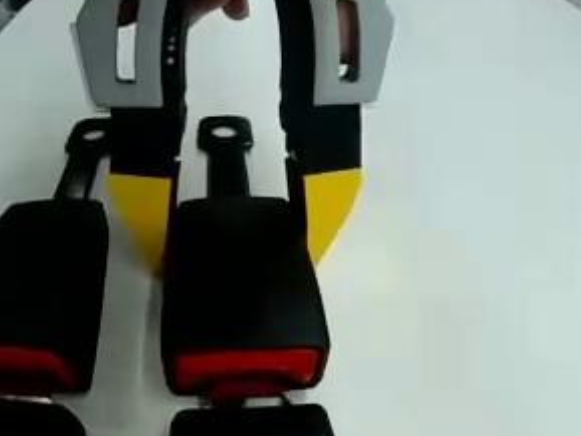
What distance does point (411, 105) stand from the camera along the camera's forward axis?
11.33 inches

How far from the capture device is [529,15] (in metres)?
0.543

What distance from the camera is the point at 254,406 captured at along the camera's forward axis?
0.118 m

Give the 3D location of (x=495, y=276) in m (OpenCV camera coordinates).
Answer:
(0.107, 0.026, 0.203)

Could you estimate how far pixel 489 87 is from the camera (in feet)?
1.111

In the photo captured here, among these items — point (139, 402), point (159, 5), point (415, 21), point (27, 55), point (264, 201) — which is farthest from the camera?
point (415, 21)

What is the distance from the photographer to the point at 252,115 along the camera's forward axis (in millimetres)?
257

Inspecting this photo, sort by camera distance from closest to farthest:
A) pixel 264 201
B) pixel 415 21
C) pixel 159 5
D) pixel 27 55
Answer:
pixel 159 5, pixel 264 201, pixel 27 55, pixel 415 21

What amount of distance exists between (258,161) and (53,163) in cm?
11.2

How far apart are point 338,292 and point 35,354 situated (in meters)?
0.120

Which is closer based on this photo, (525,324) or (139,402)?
(139,402)

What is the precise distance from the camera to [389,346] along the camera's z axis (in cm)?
16.3

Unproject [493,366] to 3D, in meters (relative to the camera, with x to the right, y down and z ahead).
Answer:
(0.091, 0.061, 0.165)

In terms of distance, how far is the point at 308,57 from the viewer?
0.130 metres

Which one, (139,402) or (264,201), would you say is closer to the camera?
(139,402)

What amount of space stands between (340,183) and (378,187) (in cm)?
8.1

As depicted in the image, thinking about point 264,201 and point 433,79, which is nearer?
point 264,201

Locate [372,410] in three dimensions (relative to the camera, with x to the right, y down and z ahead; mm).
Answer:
(32, 69, 143)

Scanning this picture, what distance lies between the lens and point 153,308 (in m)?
0.155

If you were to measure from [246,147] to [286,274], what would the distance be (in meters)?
0.099

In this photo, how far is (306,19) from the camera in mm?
123

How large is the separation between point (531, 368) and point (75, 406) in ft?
0.636
